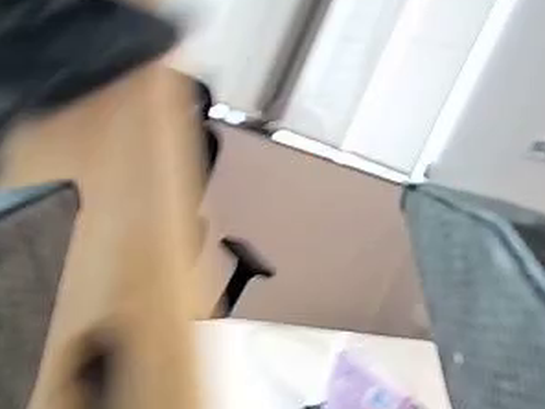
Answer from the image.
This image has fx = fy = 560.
Please report the distance between the lens and pixel (x=485, y=225). Give it in cm. No need to be exact. Tell me briefly. Looks like 8 centimetres.
What's the depth to pixel (x=105, y=133), in cm? No need to be exact. Tell me briefly. About 12 centimetres from the camera.
Farther one, pixel (x=483, y=277) or pixel (x=129, y=172)? Tell me briefly. pixel (x=129, y=172)
How far is pixel (x=92, y=120) from me, looking through this camera, in cm? No need to be exact. Tell me briefly. It's roughly 12 centimetres from the lens.
